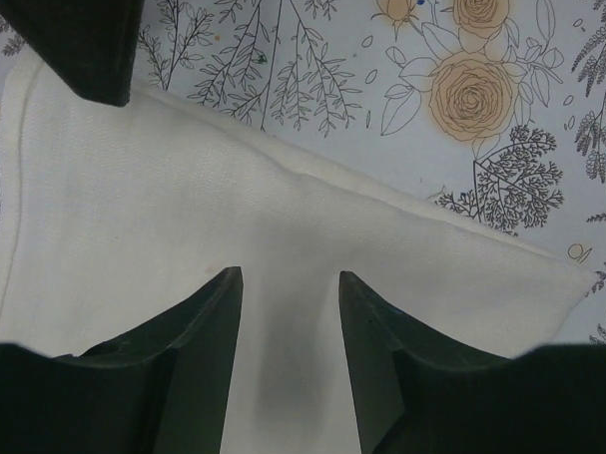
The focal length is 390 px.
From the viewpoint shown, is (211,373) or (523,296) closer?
(211,373)

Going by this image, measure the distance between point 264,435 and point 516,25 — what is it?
227mm

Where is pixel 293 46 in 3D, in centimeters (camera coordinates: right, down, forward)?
(-0.4, -8.1, 17.5)

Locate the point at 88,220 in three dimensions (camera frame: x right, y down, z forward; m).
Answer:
(-0.099, -0.003, 0.176)

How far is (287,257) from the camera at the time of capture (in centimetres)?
17.9

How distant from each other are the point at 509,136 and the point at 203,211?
146mm

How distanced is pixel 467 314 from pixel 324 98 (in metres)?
0.122

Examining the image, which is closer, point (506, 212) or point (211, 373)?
point (211, 373)

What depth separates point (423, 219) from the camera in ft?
0.586

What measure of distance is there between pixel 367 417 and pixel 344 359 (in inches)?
3.90

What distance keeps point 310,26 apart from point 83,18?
0.364 ft

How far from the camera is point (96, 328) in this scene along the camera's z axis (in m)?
0.181

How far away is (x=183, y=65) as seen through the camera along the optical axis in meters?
0.173

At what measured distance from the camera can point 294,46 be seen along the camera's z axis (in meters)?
0.175

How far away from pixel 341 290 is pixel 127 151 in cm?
11.1

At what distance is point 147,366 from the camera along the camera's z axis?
57mm

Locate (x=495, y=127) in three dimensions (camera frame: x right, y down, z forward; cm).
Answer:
(9.0, -4.7, 18.4)

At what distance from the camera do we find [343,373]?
18.9 centimetres

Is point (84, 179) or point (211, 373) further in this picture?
point (84, 179)

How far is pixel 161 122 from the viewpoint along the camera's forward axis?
16.8cm

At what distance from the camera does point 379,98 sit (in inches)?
7.08
